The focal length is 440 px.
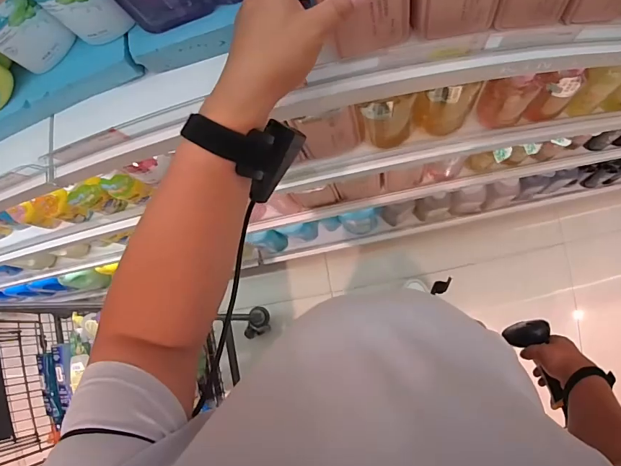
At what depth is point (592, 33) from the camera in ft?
1.203

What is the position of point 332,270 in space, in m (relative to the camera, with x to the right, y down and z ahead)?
(0.069, 0.119, 1.400)

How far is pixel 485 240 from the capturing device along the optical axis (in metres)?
1.336

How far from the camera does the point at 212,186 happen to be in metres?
0.302

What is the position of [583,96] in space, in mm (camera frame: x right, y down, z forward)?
(433, -219, 581)

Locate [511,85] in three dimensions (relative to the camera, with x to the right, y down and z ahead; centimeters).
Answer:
(28.0, -20.6, 54.7)

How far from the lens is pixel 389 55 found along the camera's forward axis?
395mm

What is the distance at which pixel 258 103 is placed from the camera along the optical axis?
0.304 m

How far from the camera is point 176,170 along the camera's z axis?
304mm

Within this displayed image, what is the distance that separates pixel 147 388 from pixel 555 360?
1.715ft

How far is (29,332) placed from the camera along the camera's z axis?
3.362 ft

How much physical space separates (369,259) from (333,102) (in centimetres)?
101.3

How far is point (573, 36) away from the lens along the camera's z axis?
37.3cm

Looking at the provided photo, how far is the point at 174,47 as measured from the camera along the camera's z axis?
0.420m

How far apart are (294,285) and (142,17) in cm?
110.7

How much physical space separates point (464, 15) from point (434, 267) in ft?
3.635

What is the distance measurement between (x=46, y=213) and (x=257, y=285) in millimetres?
779
